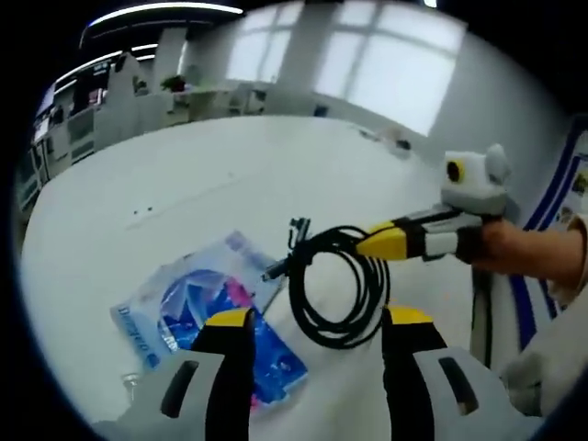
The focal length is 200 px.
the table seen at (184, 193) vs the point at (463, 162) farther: table seen at (184, 193)
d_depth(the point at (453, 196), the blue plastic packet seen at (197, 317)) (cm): 3.5
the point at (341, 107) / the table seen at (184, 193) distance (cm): 242.2
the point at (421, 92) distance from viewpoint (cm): 155.1
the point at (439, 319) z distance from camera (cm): 25.9
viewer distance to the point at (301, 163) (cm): 56.0
